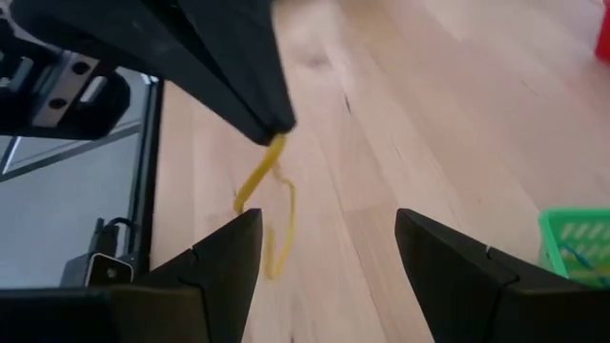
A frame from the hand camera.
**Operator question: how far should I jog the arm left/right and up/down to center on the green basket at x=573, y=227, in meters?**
0.143 meters right, 0.036 meters down

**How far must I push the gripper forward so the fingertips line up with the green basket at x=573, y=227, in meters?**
Approx. 0.058 meters

